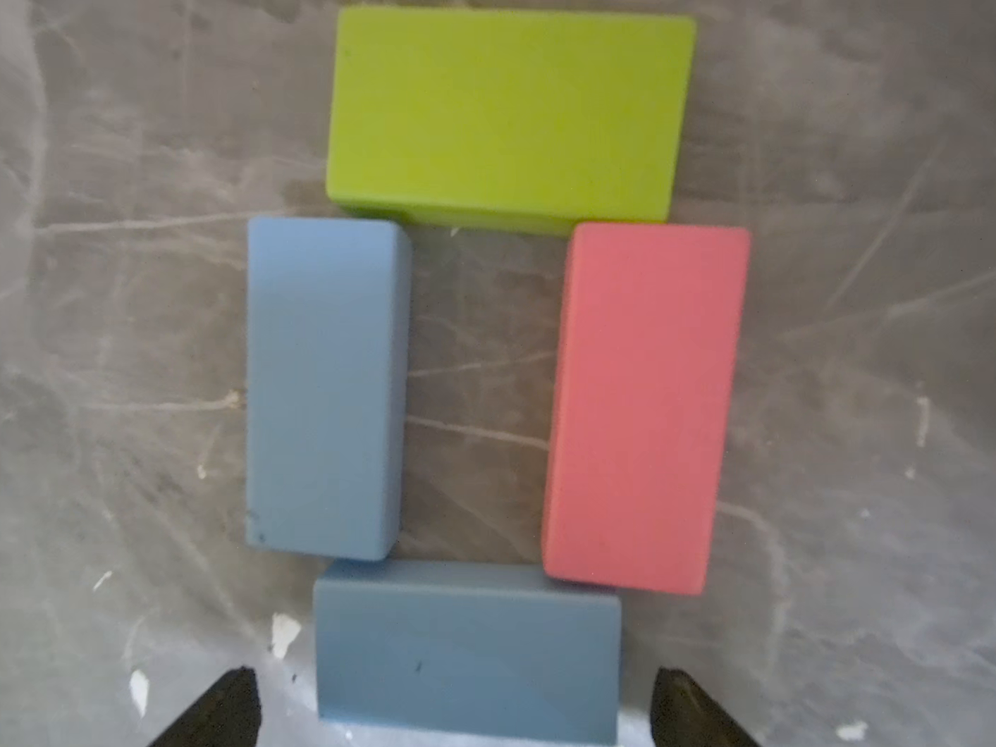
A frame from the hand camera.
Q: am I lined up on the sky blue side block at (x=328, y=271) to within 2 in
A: No
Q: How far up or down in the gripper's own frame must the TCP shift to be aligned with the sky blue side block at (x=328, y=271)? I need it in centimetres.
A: 7.3 up
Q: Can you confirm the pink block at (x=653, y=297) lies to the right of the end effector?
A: Yes
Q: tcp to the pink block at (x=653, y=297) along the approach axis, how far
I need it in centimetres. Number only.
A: 1.8
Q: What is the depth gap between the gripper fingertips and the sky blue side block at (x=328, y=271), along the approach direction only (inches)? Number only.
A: 1.0
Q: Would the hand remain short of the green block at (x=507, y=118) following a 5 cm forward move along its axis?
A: No
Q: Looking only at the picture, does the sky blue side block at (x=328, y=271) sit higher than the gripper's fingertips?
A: Yes
